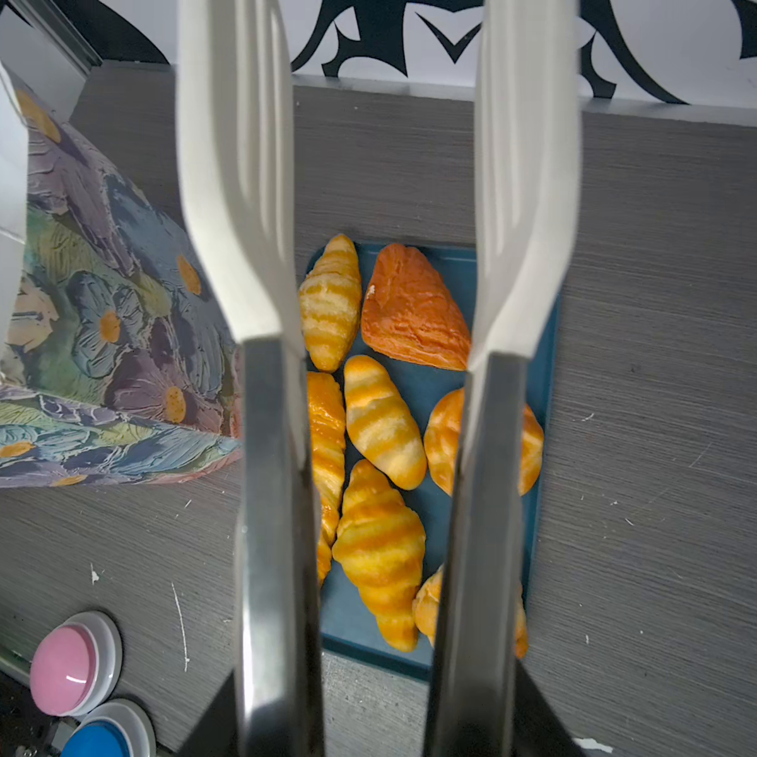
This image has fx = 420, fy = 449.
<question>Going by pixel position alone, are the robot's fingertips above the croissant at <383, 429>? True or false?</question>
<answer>false</answer>
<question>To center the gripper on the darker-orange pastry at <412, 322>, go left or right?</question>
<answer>right</answer>
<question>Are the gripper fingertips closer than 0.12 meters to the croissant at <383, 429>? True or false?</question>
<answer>false</answer>
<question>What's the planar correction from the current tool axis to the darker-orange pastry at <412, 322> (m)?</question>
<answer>0.036 meters right / 0.044 meters down</answer>
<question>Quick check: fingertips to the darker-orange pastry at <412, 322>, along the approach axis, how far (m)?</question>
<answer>approximately 0.317 meters</answer>
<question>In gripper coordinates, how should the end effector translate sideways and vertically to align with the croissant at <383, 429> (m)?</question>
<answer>0.008 meters right / 0.121 meters down</answer>
